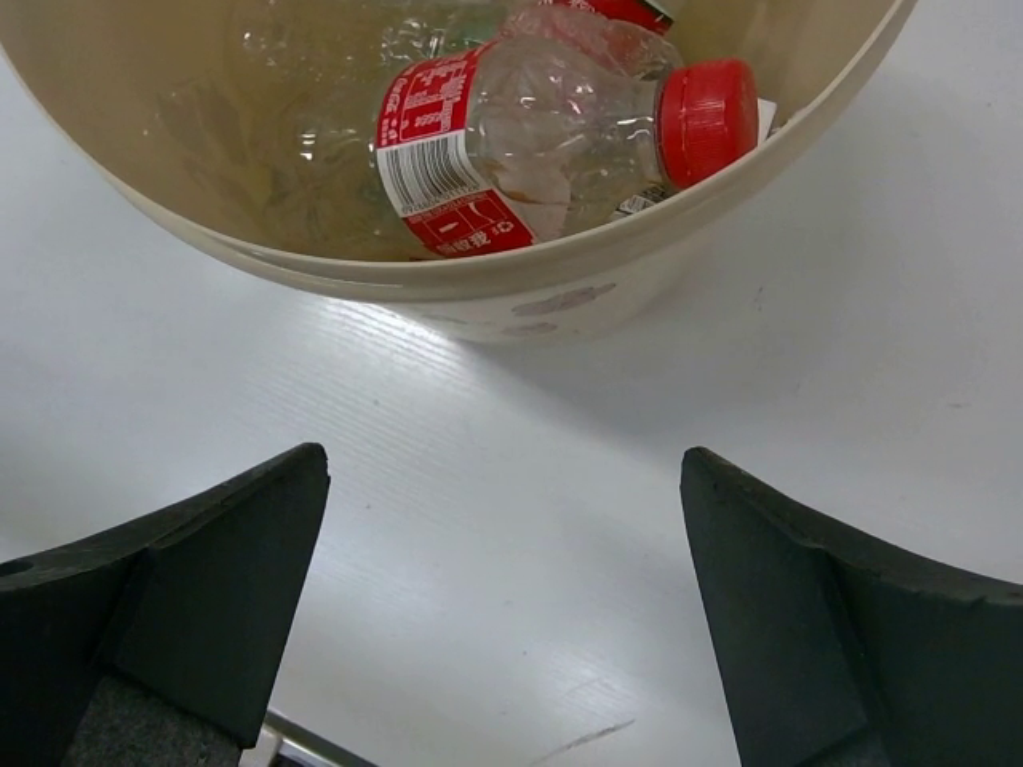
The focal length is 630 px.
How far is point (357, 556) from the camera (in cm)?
37.4
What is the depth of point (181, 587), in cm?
8.7
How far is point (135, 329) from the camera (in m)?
0.40
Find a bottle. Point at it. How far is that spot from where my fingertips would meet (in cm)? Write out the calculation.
Where the fingertips would meet: pixel (501, 459), depth ≈ 14.9 cm
Bottle: pixel (513, 143), depth ≈ 16.1 cm
Ahead = object depth - fingertip depth = 16.1 - 14.9 = 1.2 cm
Right of the fingertips ≈ 0.3 cm
Down from the fingertips ≈ -8.0 cm
Distance = √(ahead² + right² + down²) = √(1.2² + 0.3² + (-8.0)²) = 8.1 cm
